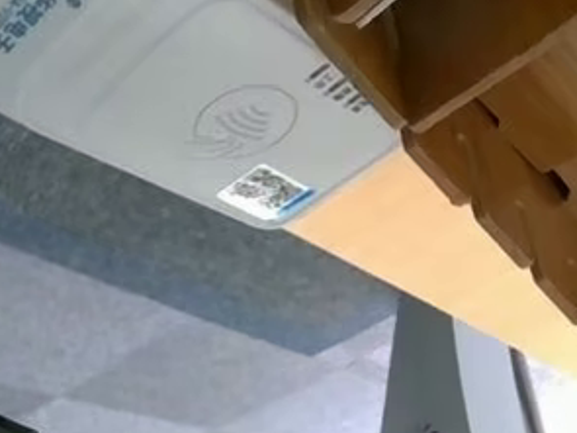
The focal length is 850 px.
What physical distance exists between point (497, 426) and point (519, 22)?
1.311 metres

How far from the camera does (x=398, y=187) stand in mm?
343

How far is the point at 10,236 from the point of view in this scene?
5.349 ft

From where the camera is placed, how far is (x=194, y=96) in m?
0.250

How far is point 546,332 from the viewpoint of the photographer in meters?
0.477

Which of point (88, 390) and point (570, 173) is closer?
point (570, 173)

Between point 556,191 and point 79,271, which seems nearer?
point 556,191

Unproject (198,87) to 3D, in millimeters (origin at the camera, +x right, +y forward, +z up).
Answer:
(-23, 247, 35)

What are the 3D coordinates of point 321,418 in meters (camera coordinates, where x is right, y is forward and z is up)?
(0.101, 2.477, -0.597)

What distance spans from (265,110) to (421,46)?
71 millimetres

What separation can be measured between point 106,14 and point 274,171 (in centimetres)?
7.6

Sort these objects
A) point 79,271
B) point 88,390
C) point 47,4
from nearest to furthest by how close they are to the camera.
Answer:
point 47,4, point 79,271, point 88,390

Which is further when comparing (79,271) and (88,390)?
(88,390)

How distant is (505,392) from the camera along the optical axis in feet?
4.830

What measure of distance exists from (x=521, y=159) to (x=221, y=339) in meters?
1.820

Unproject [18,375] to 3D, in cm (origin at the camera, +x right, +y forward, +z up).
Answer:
(-61.4, 206.9, -37.4)

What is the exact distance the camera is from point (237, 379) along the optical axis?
2204 millimetres

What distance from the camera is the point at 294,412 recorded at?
2420 millimetres

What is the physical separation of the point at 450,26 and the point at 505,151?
0.175ft

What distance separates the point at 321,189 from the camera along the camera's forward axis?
0.292m

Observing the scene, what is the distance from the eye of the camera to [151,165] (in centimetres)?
27.3

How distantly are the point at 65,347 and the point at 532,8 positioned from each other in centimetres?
192.0

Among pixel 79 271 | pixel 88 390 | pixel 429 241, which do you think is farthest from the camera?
pixel 88 390
